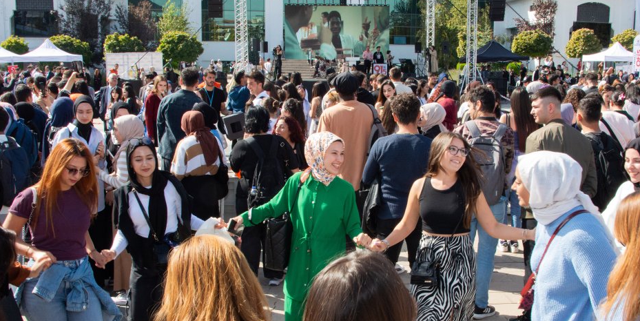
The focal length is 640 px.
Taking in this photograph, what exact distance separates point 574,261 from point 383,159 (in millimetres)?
2413

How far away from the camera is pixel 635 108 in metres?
7.97

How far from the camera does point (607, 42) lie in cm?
4713

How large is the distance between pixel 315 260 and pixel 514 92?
2658 millimetres

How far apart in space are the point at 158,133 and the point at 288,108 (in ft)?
8.86

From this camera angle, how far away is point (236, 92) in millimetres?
10088

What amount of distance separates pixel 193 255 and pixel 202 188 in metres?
3.78

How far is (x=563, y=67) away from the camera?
39026mm

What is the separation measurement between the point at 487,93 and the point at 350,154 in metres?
1.40

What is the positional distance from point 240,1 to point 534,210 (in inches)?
733

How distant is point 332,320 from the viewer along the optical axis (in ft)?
5.18

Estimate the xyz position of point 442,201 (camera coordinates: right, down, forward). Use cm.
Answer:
(74, 24, 382)

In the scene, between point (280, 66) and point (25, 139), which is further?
point (280, 66)

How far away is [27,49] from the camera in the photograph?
115ft

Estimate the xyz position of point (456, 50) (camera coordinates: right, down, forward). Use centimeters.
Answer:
(790, -634, 3689)

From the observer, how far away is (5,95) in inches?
331

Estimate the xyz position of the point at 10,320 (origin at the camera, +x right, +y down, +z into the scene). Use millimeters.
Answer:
(-1367, 710, 2912)

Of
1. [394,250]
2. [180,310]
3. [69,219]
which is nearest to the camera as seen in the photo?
[180,310]

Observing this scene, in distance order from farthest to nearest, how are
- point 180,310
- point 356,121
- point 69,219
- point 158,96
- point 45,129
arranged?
point 158,96 → point 45,129 → point 356,121 → point 69,219 → point 180,310

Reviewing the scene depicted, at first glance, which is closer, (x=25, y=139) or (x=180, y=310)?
(x=180, y=310)

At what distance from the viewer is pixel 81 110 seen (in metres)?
6.23

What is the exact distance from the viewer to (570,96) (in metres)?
7.17

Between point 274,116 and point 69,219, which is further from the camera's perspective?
point 274,116
